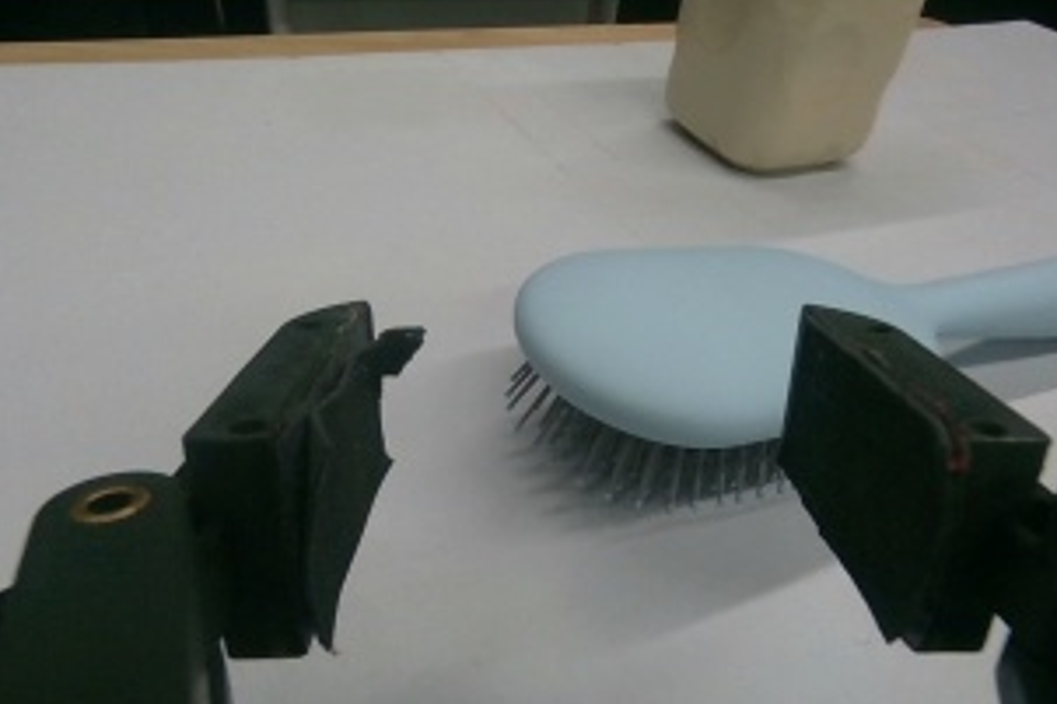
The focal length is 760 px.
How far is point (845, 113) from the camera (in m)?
0.337
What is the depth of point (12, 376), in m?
0.201
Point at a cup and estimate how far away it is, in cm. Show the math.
Position in the image: (789, 71)
Edges: (670, 82), (887, 82)
Size in the image = 887 - 670 = 217 px
True size ≈ 9.5 cm
Depth = focal length * true size / size in the image = 760 * 9.5 / 217 = 33.3 cm
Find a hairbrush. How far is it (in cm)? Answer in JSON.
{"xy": [677, 348], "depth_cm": 17.1}
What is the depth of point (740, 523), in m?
0.192
